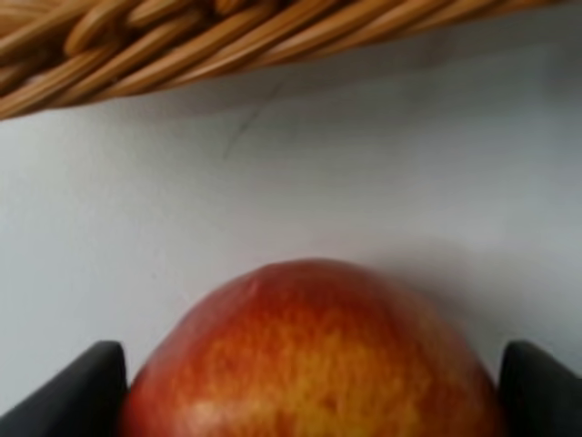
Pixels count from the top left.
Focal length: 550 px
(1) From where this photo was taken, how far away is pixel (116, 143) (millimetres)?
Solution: Close to 162 mm.
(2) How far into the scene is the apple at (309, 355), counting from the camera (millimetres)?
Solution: About 86 mm from the camera.
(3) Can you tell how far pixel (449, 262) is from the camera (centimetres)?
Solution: That's 16.1 cm.
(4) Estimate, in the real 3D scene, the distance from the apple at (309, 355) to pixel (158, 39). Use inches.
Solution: I'd say 2.1 in.
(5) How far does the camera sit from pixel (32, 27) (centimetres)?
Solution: Roughly 8.2 cm.
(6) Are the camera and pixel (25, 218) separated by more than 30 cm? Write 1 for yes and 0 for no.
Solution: 0
